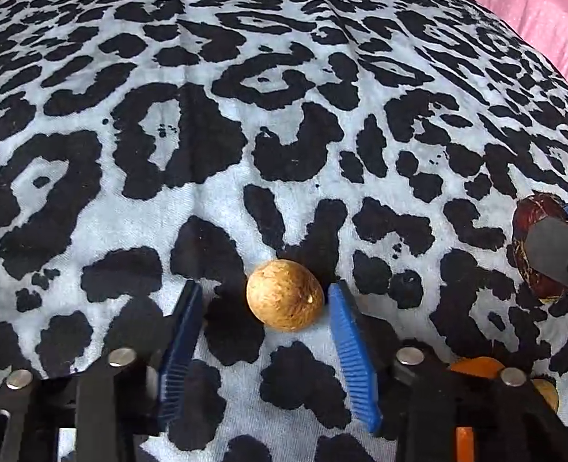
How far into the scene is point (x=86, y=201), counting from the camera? Close to 14.0 cm.
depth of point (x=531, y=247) Roughly 9.5 cm from the viewpoint.
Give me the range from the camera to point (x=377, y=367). 7.9 cm or so.
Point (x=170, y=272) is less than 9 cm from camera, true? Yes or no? No.
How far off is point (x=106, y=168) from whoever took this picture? Estimated at 14.9 cm.
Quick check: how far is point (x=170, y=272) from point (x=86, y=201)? They're about 5.3 cm apart.
